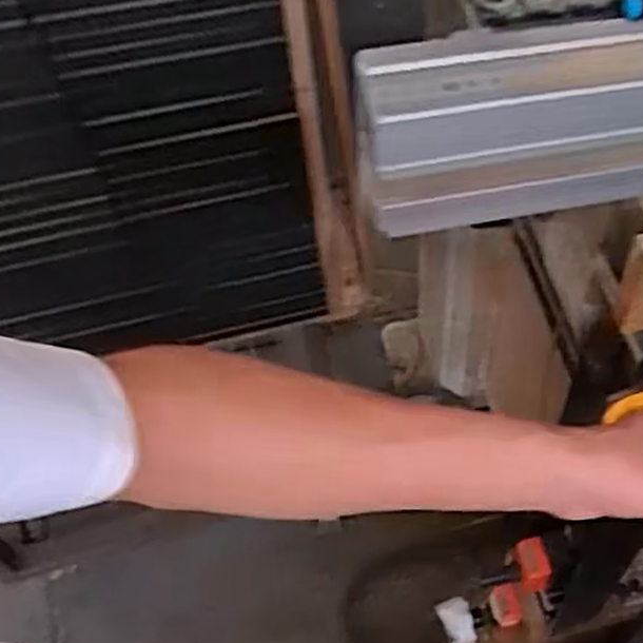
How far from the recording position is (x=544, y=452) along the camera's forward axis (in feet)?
1.388

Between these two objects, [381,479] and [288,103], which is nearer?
[381,479]

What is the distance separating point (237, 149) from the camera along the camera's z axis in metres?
0.832

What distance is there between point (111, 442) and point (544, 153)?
24.6 centimetres

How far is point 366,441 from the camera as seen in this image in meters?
0.431

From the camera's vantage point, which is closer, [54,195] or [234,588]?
[54,195]

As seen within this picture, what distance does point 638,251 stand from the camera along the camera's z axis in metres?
0.483

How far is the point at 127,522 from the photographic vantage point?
5.192 feet

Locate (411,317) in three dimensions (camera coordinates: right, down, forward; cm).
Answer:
(23.7, -0.4, 208.9)

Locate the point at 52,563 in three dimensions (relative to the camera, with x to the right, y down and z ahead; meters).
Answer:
(-0.498, 0.458, 1.531)

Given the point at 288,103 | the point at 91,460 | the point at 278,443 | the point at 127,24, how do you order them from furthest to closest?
the point at 288,103, the point at 127,24, the point at 278,443, the point at 91,460

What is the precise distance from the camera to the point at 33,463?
32.9 cm

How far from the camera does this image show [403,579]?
1.503 meters

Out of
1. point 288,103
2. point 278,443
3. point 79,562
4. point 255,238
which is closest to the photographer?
point 278,443

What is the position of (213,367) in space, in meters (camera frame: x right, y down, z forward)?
(-0.054, 0.026, 0.434)

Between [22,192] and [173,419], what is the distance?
0.459 m

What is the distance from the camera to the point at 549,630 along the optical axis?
96.2 cm

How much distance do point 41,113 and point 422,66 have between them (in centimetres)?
47.1

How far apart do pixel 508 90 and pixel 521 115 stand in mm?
13

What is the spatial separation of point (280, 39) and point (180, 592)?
3.717ft

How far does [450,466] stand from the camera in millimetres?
433

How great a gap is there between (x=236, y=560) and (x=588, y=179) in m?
1.331

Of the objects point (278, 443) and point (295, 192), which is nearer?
point (278, 443)
